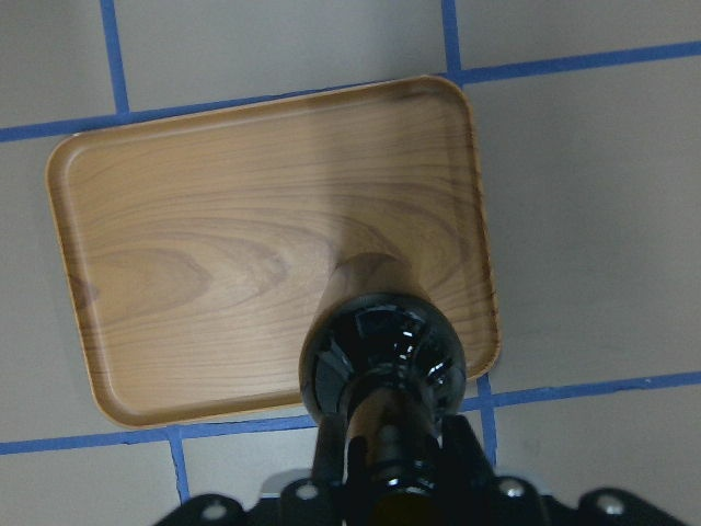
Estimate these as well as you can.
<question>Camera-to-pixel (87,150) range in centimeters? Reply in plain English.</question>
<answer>I'd estimate 36.9 centimetres.</answer>
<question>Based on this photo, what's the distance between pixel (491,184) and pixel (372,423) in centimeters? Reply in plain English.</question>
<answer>Estimated: 25.9 centimetres.</answer>
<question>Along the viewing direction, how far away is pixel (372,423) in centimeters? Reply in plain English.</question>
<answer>Maybe 15.2 centimetres.</answer>
